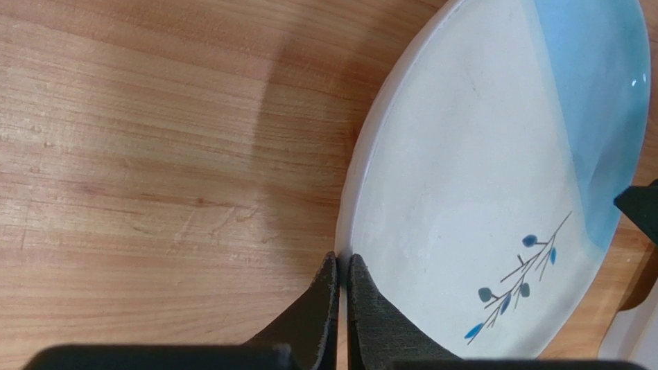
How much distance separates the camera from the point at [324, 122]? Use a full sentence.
The point at [324, 122] lies at roughly 18.3 cm from the camera.

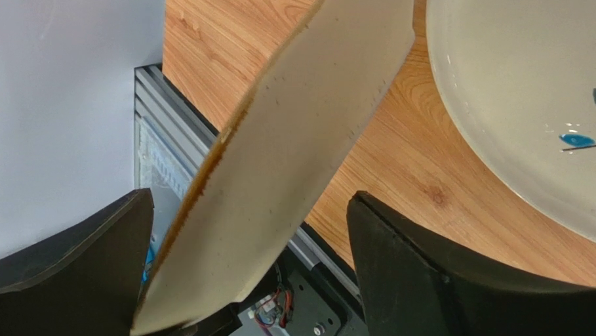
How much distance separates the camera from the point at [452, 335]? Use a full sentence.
The point at [452, 335] lies at roughly 7.3 cm from the camera.

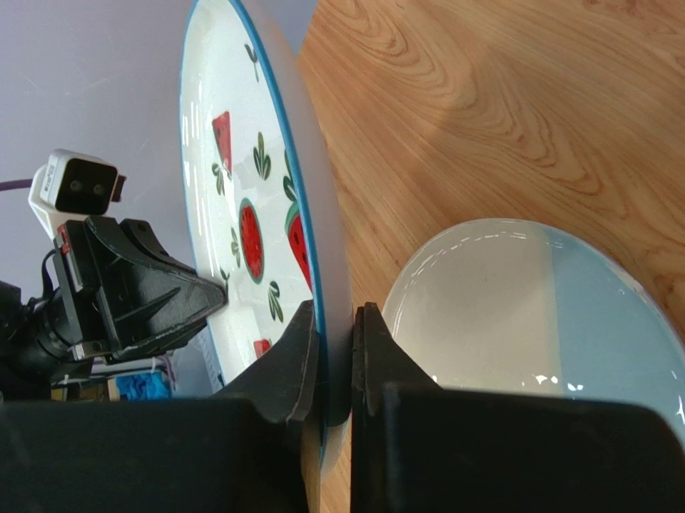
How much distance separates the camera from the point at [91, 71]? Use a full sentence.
The point at [91, 71] lies at roughly 46.9 cm from the camera.

